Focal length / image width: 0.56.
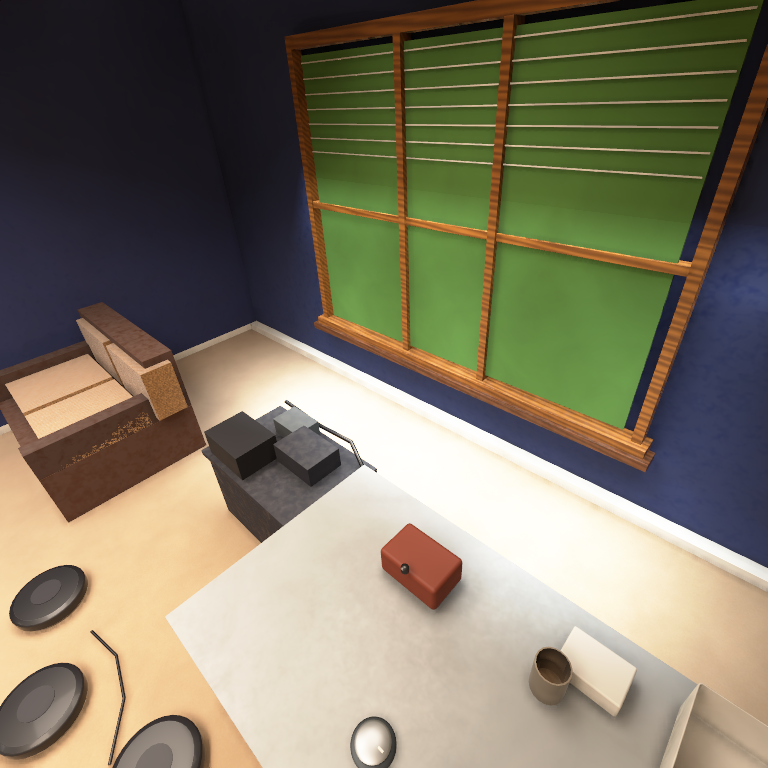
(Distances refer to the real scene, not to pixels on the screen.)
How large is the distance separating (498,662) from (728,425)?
1820 millimetres

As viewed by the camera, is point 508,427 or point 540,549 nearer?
point 540,549

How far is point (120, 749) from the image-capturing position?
6.834 ft

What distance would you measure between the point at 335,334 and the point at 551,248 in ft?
7.504

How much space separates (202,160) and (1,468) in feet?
11.288

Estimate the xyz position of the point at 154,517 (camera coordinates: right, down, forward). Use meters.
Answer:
(-1.682, 0.979, 3.231)

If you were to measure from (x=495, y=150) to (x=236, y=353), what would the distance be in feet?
12.294

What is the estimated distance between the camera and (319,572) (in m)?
1.953

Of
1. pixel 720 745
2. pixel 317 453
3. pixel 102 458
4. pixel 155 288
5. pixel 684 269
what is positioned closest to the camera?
pixel 720 745

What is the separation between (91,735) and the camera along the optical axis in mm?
2135

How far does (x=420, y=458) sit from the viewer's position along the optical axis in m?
3.593

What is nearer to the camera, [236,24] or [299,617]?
[299,617]

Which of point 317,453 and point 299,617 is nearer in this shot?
point 299,617

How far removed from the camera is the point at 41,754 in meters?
2.083

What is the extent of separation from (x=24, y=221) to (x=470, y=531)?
4.400 meters

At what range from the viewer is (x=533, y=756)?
4.547ft

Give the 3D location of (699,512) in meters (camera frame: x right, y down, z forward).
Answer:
(1.944, 0.792, 2.715)

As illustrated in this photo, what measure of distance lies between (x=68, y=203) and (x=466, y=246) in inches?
139.66

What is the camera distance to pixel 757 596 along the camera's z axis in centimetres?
252.1

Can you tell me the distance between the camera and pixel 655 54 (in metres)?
1.861

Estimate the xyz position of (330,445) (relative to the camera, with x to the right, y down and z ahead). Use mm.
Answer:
(-325, 373, 2675)

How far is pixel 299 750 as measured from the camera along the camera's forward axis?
1.430 m

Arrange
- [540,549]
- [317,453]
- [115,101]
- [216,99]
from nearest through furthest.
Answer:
[317,453], [540,549], [115,101], [216,99]
